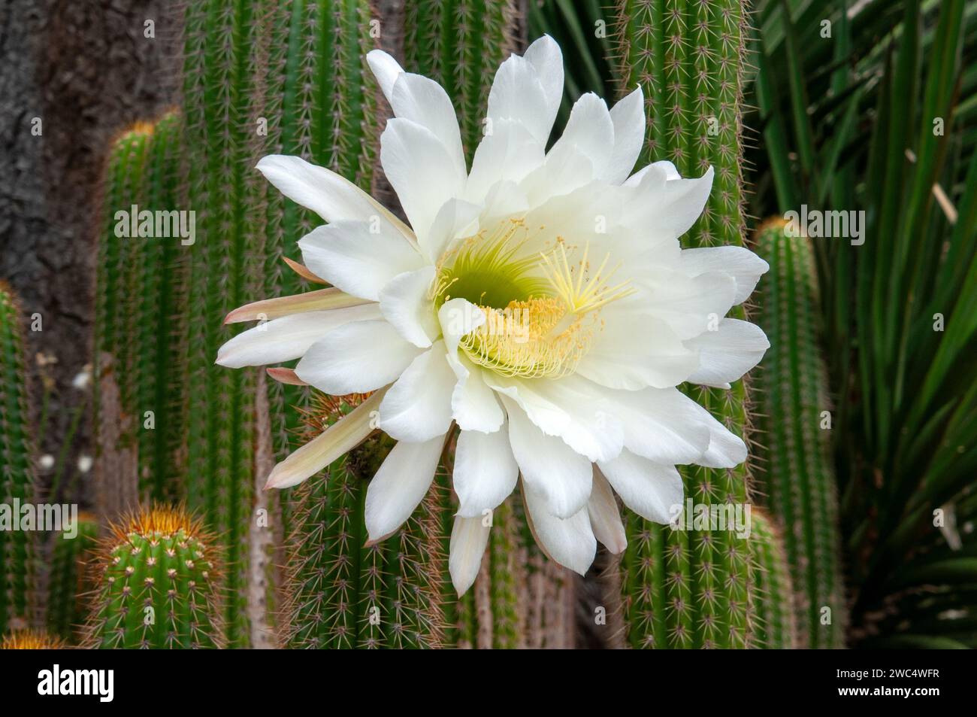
How wide does the flower center measure? I need it in cm. 5.0
The white petal at (287, 336) is how far from the camera? I need it in cm. 32.6
